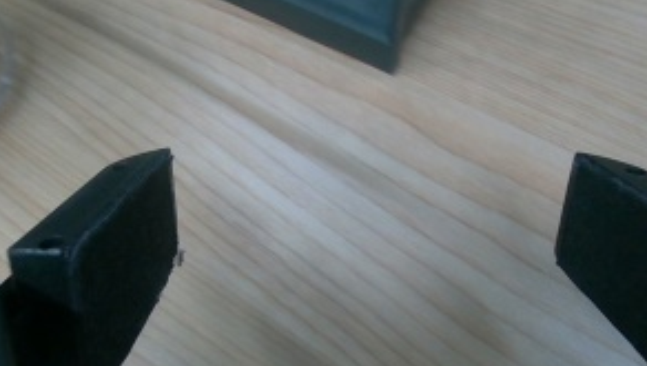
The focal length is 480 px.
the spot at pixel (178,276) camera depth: 5.2 inches
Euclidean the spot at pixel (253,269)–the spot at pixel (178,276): 0.8 inches
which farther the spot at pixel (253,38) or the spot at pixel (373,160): the spot at pixel (253,38)
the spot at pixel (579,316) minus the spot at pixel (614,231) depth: 1.6 inches
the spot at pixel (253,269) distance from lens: 5.2 inches
